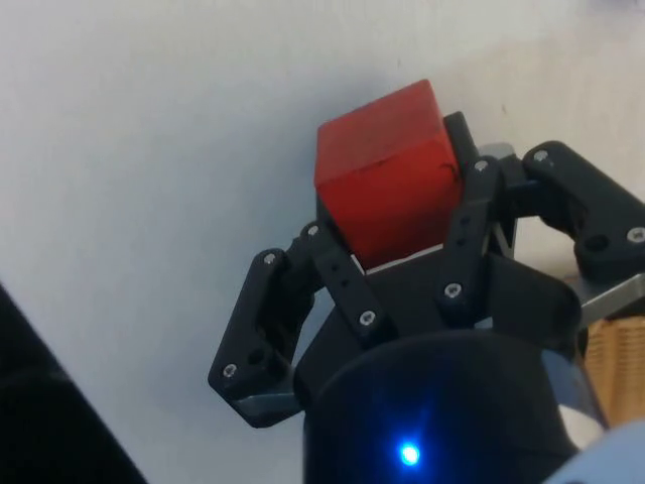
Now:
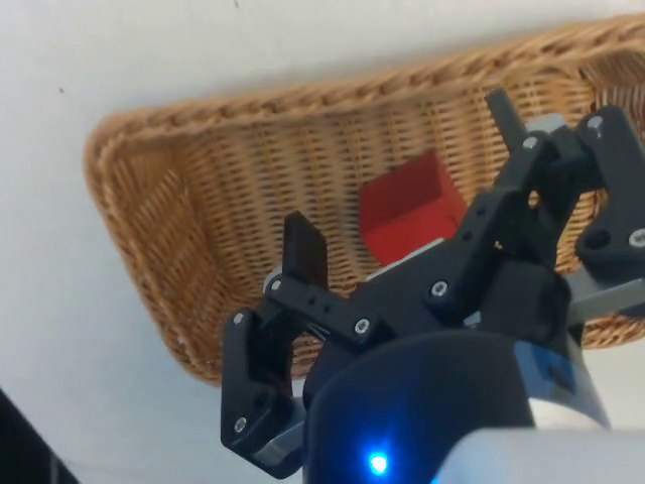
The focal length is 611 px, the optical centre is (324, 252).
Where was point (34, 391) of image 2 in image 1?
out of view
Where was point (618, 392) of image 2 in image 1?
out of view
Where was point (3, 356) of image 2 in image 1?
out of view
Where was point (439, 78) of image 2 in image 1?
out of view
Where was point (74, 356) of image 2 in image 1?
out of view
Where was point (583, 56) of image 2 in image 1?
out of view
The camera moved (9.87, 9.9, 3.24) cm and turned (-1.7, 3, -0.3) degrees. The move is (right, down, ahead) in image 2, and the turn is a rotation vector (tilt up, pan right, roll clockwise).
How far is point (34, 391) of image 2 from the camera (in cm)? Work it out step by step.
In image 1: out of view, so can't triangulate
Depth by eye: about 51.1 cm
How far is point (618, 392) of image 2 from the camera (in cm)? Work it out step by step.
In image 1: out of view, so can't triangulate
Depth by eye: about 47.8 cm
